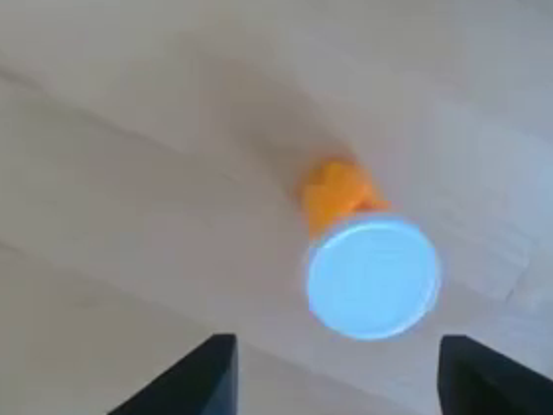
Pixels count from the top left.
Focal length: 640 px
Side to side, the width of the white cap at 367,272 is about 1.1in.
